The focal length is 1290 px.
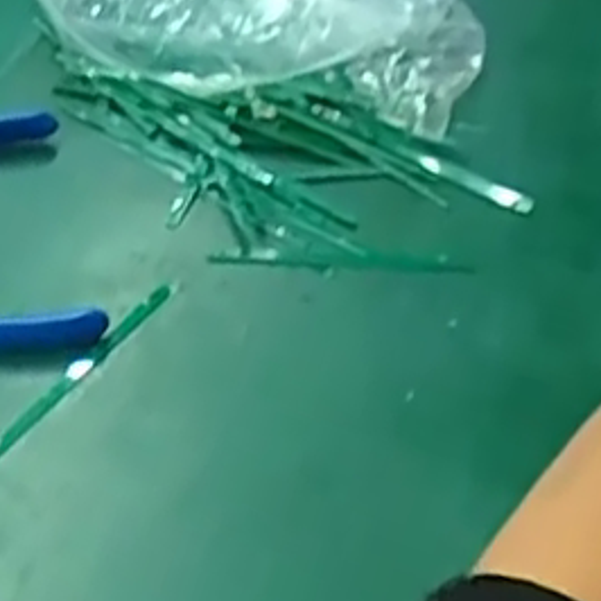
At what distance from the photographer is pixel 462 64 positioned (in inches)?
19.93

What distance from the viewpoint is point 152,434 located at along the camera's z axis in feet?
1.229

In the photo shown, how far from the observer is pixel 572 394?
40.3 centimetres

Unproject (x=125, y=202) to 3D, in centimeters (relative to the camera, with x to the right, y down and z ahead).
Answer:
(-6.2, -3.5, 45.0)

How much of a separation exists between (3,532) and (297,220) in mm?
153

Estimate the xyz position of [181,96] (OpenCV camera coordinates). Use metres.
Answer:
(-0.043, -0.075, 0.466)

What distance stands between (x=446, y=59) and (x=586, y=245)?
0.345ft

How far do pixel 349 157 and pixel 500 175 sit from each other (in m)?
0.056

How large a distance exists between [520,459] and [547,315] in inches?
2.25

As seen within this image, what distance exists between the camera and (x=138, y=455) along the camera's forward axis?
371mm

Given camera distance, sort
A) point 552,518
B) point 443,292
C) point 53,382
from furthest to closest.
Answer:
1. point 443,292
2. point 53,382
3. point 552,518

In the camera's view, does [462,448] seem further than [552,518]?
Yes

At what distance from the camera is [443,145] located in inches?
18.73

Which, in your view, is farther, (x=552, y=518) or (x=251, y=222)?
(x=251, y=222)

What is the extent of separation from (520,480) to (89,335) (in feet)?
0.438

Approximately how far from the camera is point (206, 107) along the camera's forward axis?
468 mm

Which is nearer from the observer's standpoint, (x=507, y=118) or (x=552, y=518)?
(x=552, y=518)

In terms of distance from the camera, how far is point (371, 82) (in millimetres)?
491

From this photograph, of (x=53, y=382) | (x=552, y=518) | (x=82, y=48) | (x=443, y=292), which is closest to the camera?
(x=552, y=518)

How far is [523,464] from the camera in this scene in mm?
384

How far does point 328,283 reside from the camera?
1.401 ft

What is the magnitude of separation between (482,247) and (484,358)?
48 mm

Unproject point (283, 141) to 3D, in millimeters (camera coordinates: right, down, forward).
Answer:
(-6, -58, 469)
